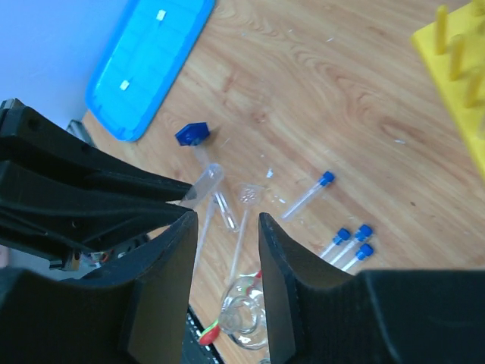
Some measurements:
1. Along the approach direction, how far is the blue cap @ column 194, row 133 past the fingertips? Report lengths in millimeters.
About 257 millimeters along the axis.
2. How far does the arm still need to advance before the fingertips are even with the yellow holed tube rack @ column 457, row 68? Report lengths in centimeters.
Looks like 17.2 centimeters.
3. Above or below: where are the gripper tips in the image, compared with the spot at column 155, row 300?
In the image, the gripper tips are above the spot at column 155, row 300.
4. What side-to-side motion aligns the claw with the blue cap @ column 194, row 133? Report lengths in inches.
Something like 2.4 inches left.
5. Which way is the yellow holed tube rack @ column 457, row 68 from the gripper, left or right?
My answer: right.
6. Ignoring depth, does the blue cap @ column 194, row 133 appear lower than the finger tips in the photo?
No.
